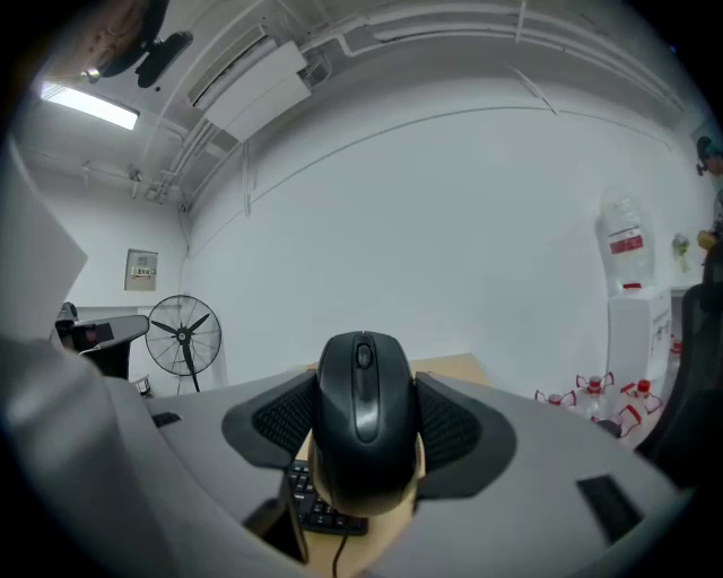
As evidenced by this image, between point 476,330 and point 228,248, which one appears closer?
point 476,330

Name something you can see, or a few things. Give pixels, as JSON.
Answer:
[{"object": "black wired mouse", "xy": [362, 421]}]

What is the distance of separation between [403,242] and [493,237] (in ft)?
1.398

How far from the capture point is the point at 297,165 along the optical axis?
1.096m

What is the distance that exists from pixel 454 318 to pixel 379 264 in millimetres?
442

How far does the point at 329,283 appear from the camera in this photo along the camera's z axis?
938 mm

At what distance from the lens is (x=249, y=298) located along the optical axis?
1196 millimetres

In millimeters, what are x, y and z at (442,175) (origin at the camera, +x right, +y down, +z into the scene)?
(401, -591, 745)

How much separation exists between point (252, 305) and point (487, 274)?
4.988 feet

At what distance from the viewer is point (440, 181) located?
0.750 m

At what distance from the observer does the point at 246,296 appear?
1.210 meters

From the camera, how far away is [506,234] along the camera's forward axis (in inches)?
25.10

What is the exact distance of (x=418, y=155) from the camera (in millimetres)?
789

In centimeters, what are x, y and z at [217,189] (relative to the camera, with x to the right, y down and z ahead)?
(-187.7, -127.7, 158.0)

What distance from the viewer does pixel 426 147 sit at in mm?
773

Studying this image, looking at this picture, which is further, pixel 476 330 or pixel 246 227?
pixel 246 227

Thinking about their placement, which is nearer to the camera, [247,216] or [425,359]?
[425,359]

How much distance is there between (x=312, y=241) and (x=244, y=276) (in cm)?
73.2
